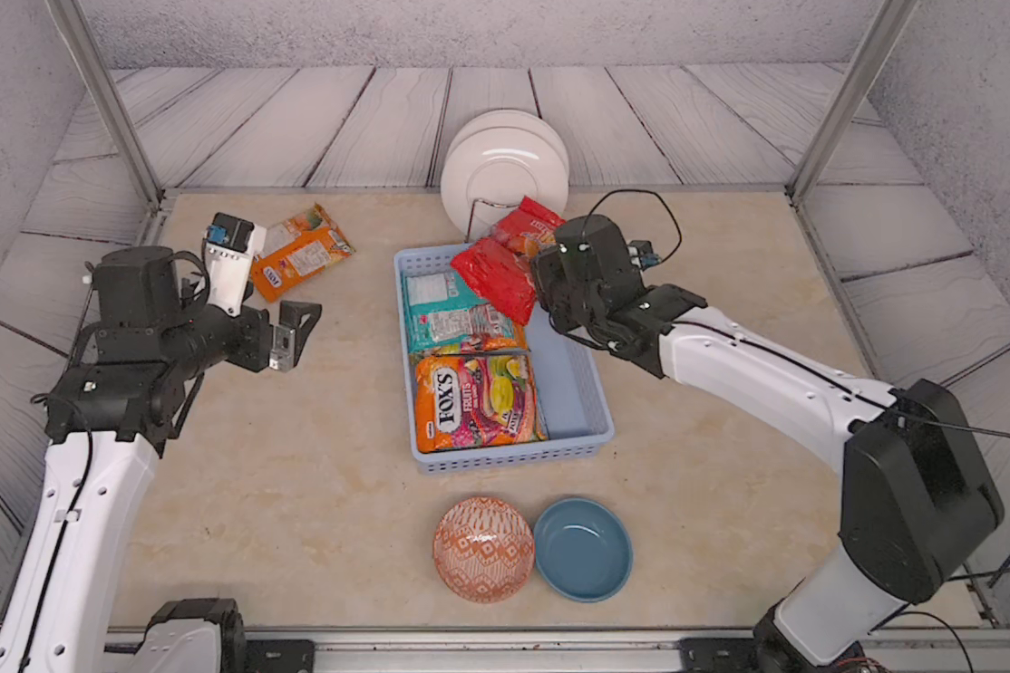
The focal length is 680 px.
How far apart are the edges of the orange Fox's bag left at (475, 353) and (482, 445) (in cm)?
12.4
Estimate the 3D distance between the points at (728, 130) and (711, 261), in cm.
23.3
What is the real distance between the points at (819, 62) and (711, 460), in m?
0.639
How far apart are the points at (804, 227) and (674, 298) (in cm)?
74.5
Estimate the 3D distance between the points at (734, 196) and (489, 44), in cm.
53.9
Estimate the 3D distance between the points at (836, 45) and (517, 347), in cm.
67.6
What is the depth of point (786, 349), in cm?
55.5
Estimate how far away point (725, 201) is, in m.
1.223
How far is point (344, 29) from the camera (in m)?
1.029
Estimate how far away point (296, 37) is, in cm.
103.9
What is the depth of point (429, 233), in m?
1.167
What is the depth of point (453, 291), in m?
1.014
